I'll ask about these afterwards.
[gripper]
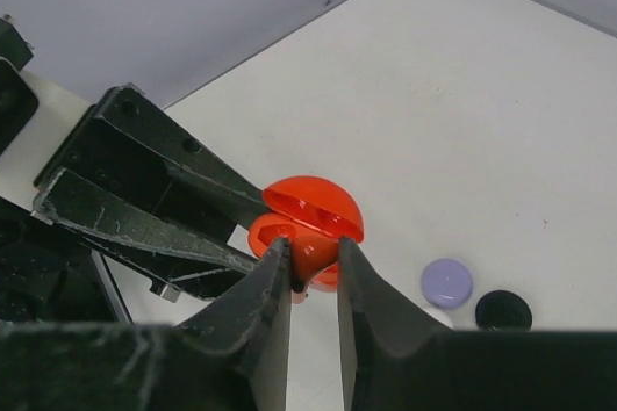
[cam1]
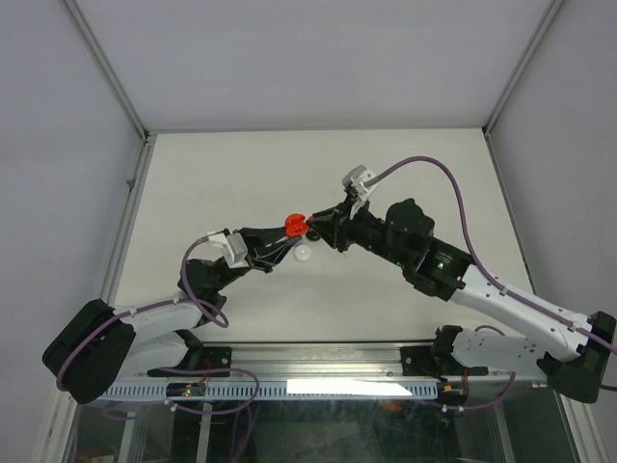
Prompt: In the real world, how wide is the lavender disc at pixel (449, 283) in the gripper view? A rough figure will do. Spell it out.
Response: five centimetres

